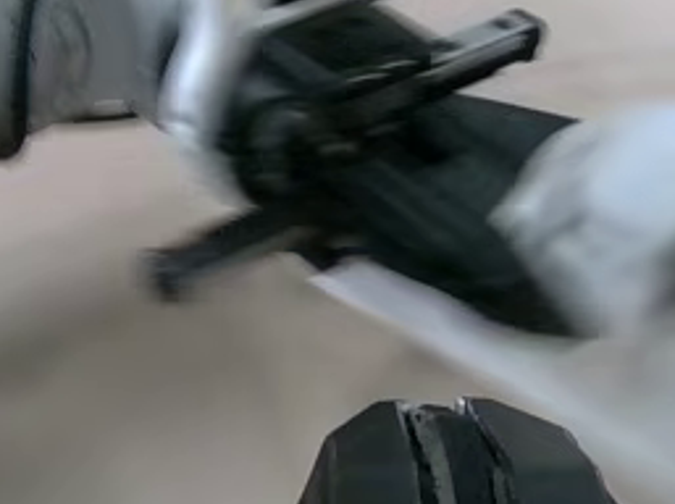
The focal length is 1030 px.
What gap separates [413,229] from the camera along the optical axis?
0.746ft

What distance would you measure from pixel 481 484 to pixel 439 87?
0.190 m

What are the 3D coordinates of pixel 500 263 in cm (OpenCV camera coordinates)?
(3.4, 0.2, 21.8)

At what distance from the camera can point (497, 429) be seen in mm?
79

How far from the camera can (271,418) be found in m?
0.282

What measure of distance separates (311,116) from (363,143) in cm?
1.6

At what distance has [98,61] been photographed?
0.294 m

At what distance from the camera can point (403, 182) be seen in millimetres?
237

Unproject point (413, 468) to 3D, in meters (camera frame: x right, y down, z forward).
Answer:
(0.005, 0.015, 0.073)

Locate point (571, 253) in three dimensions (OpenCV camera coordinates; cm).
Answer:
(4.7, 0.0, 20.9)

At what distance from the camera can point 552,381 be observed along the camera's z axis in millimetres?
233

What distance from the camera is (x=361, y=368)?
0.289m

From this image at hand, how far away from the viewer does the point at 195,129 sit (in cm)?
25.7

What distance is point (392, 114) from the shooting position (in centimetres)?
24.5
